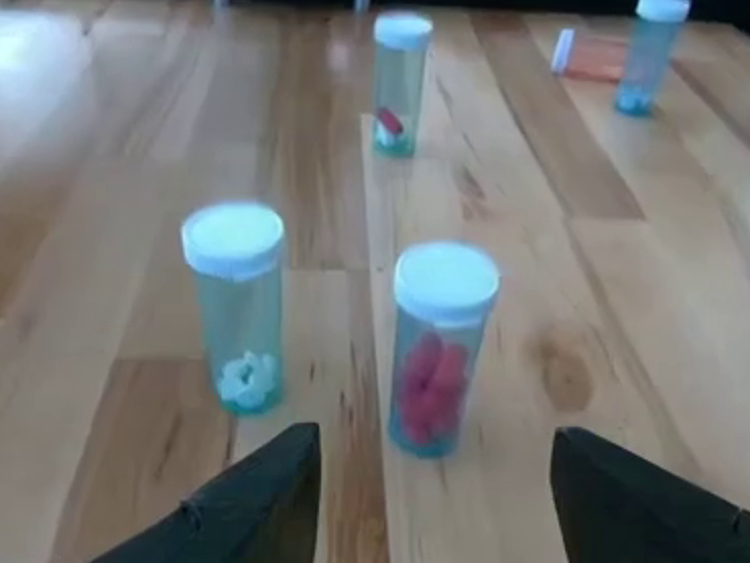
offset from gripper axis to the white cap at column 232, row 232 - 0.051m left and 0.024m up
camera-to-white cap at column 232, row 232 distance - 0.170m
